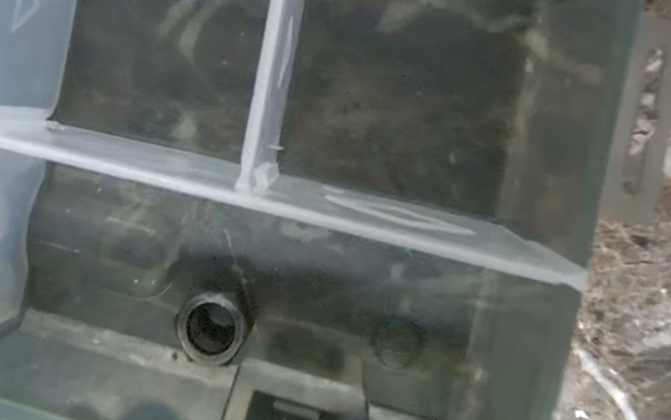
What is the distance between the camera and the surface at (430, 359) in mm? Number only. 184
Between the surface at (188, 241) and the surface at (538, 49), what's the distance in mm? Number only. 119
depth from camera for the surface at (538, 49)
Report lengths in mm. Number only. 171
